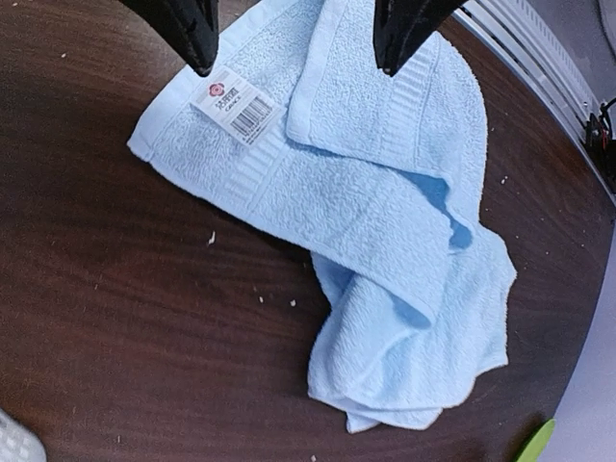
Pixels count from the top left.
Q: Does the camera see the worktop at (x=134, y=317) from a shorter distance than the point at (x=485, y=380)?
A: yes
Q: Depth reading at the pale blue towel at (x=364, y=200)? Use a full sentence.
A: Judging by eye, the pale blue towel at (x=364, y=200) is 18.2 centimeters from the camera.
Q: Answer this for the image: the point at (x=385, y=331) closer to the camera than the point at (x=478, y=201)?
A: yes
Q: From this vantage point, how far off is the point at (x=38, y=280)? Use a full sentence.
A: The distance between the lens and the point at (x=38, y=280) is 14.5 centimeters.
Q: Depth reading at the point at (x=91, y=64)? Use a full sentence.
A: The camera is separated from the point at (x=91, y=64) by 14.1 centimeters.
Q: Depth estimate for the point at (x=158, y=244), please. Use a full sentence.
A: The distance from the camera to the point at (x=158, y=244) comes out to 17.1 centimeters.
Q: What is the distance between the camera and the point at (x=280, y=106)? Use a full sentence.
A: Judging by eye, the point at (x=280, y=106) is 18.1 centimeters from the camera.
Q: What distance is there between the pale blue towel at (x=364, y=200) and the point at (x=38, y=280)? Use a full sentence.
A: The estimated distance from the point at (x=38, y=280) to the pale blue towel at (x=364, y=200) is 19.7 centimeters.
